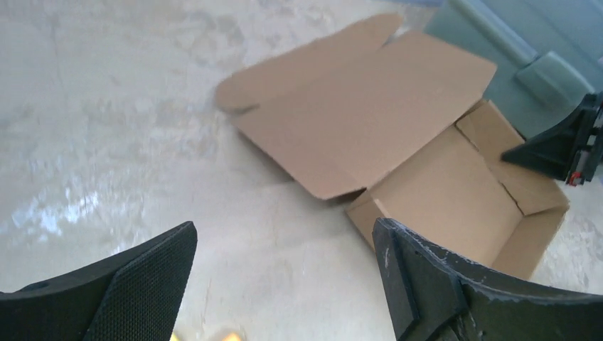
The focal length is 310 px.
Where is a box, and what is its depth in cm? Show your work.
Location: (369, 116)
Edge pixels: (305, 46), (544, 250)
Apparent size = sqrt((544 - 305)^2 + (250 - 46)^2) = 314 px
Actual size: about 43.3 cm
Depth = focal length * actual size / apparent size = 310 * 43.3 / 314 = 42.7 cm
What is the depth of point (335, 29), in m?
0.503
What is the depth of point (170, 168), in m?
0.342
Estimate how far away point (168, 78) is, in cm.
37.8
